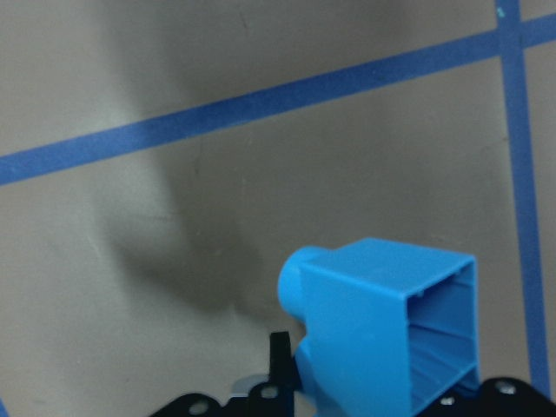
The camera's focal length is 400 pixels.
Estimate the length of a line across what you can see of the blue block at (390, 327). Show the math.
Real size ≈ 4.9 cm
Opposite edges: (307, 330), (476, 325)
Size in the image = √((476 − 307)² + (330 − 325)²) = 169 px
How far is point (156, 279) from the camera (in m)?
0.163
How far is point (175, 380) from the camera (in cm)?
17.5
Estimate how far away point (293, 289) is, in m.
0.145
